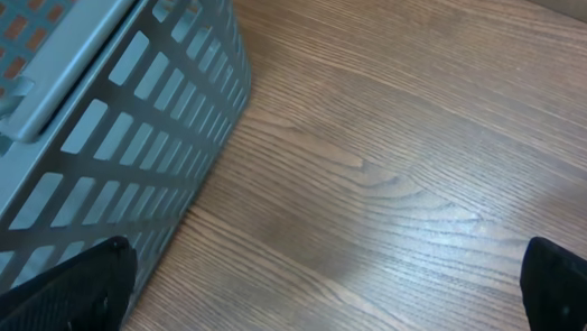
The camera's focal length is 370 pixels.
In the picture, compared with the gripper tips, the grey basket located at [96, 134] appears higher.
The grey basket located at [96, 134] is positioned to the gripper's left.
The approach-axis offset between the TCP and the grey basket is 7.4 centimeters.
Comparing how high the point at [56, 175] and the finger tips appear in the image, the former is higher.
